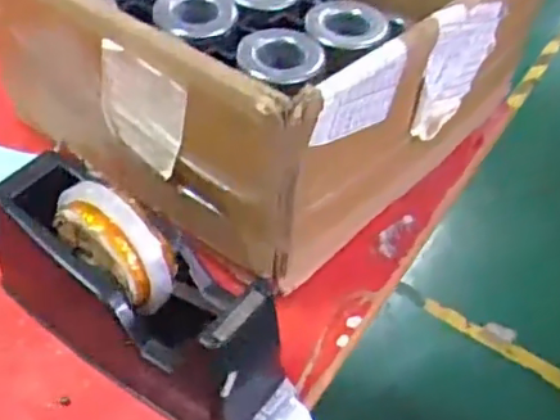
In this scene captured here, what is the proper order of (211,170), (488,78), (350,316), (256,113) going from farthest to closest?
(488,78), (350,316), (211,170), (256,113)

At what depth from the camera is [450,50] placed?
1.526 feet

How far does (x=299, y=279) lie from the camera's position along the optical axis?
0.517 m

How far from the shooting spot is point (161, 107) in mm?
441

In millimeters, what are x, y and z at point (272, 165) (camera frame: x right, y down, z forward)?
(-4, -25, 413)

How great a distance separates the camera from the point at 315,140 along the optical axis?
0.404 metres

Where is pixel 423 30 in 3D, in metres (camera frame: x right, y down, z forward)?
(0.083, -0.105, 0.436)

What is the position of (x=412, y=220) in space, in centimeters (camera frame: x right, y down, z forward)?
(10.4, 0.8, 57.5)

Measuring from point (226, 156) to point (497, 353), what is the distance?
3.802 ft

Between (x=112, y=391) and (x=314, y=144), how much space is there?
20.2 centimetres

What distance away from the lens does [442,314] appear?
1.482 metres

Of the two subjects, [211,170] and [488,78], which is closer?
[211,170]

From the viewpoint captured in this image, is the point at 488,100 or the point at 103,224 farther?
the point at 488,100

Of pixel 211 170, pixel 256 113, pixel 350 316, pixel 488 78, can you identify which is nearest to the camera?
pixel 256 113

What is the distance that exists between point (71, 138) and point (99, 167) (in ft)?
0.104

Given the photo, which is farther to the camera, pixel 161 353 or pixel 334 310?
pixel 334 310

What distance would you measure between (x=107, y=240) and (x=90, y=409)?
11.5cm

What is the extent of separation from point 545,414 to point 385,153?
1.041m

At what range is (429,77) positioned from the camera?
1.522ft

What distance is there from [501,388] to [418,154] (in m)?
1.035

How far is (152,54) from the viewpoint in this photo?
0.421m

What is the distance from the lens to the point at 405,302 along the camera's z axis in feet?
4.968

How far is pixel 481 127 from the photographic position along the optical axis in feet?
2.042
